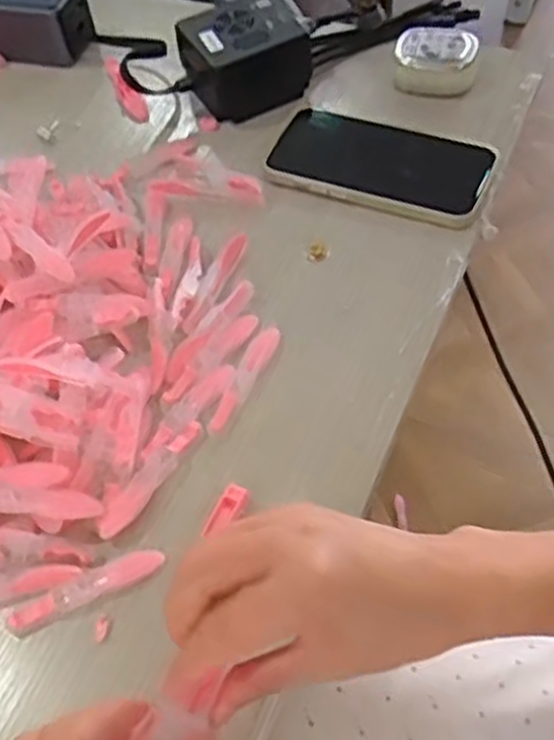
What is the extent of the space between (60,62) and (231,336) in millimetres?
323

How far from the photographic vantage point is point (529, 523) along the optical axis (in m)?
1.233

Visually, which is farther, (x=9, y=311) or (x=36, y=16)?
(x=36, y=16)

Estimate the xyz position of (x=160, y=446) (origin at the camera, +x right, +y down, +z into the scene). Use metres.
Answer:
(-0.061, 0.041, 0.411)

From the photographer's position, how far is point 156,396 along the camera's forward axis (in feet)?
1.442

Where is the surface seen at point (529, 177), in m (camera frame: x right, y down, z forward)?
(0.497, -0.376, 1.574)

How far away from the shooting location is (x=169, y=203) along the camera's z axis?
52.5 centimetres

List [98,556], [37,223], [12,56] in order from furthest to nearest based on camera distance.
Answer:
1. [12,56]
2. [37,223]
3. [98,556]

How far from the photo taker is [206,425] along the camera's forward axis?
42.4 centimetres

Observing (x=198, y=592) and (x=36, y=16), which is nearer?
(x=198, y=592)

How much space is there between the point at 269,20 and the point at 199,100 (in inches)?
2.98

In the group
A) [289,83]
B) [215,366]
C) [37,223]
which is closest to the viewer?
[215,366]

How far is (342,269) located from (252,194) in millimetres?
83

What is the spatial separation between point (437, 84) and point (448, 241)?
0.142m

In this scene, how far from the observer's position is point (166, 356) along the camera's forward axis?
44.4cm

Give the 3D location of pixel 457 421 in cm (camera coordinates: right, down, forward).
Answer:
(28.5, 8.3, 124.7)

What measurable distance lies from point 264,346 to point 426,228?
135 millimetres

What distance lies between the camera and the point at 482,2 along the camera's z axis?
1.910 meters

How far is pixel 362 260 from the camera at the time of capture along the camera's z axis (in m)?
0.491

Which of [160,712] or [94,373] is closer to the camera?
[160,712]

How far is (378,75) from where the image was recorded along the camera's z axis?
0.574 metres

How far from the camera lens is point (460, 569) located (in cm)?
30.7

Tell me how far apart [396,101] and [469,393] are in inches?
29.45
